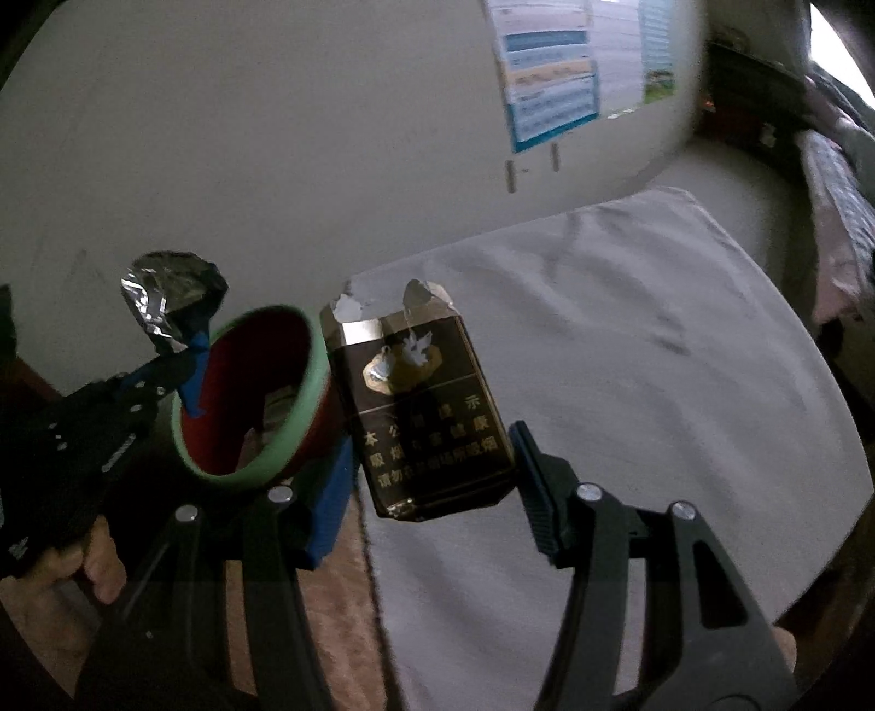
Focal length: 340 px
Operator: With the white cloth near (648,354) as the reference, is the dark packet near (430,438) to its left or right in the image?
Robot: left
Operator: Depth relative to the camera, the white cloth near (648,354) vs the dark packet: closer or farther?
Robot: farther
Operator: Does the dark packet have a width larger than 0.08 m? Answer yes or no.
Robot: no
